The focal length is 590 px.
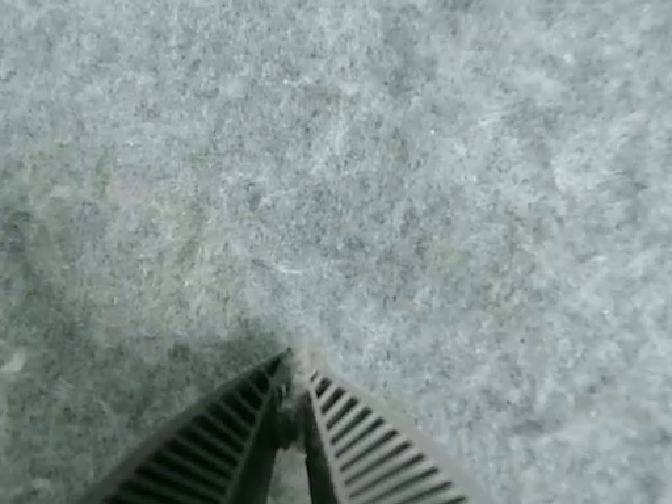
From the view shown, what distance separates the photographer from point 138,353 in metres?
0.147

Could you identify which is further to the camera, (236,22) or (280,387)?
(236,22)

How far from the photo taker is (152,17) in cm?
15.8

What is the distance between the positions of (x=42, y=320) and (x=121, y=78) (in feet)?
0.221

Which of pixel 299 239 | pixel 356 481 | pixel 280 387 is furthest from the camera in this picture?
pixel 299 239

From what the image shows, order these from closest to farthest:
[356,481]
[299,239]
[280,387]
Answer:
[356,481]
[280,387]
[299,239]

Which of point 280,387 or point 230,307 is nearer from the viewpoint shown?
point 280,387

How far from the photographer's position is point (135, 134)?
0.155 m

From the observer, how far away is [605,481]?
0.124m

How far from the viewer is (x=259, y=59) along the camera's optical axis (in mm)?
151

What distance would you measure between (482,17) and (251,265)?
7.9 cm

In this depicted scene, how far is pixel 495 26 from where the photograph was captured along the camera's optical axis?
140 millimetres

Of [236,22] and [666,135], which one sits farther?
[236,22]

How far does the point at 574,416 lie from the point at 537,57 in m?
0.080

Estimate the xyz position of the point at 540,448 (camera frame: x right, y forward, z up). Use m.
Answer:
(0.044, 0.127, -0.042)

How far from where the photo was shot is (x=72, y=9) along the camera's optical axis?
0.163m

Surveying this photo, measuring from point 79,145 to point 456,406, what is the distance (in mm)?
117

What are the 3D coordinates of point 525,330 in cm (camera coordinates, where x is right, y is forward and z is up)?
(4.2, 13.1, -1.7)

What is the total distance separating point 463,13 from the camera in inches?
5.59

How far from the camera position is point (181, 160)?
0.496ft

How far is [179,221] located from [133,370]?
0.130ft

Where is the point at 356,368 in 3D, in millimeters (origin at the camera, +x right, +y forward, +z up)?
(5, 137, -27)

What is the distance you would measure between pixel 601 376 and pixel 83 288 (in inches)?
4.95
